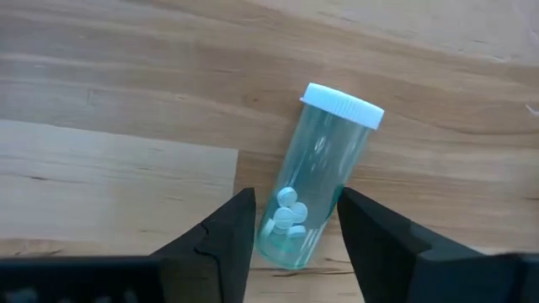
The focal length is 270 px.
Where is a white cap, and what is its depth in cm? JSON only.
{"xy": [341, 104], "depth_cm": 9.0}
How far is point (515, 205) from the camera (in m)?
0.135
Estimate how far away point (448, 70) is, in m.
0.113
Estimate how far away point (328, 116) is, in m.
0.093
